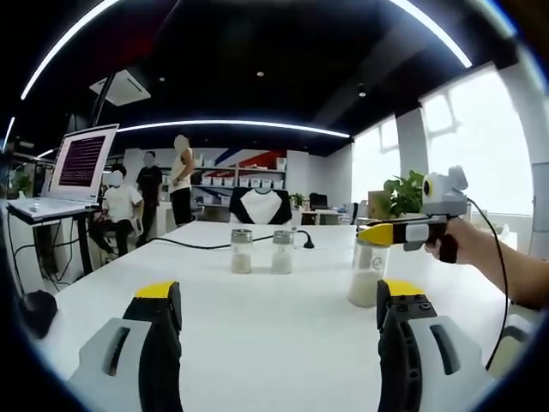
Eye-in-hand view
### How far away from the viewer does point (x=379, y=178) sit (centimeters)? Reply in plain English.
Point (x=379, y=178) sits 313.1 centimeters from the camera.

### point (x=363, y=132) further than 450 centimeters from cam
No.

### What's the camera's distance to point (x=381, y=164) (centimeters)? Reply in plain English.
Point (x=381, y=164) appears at a camera distance of 307.4 centimeters.

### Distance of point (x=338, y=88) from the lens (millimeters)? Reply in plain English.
Along the camera's viewing axis, point (x=338, y=88) is 2307 millimeters out.

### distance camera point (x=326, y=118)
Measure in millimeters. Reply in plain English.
The estimated depth of point (x=326, y=118) from the camera is 3347 millimeters.

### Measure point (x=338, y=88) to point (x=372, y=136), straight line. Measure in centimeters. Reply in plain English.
A string stretched from point (x=338, y=88) to point (x=372, y=136) would measure 149.9 centimeters.

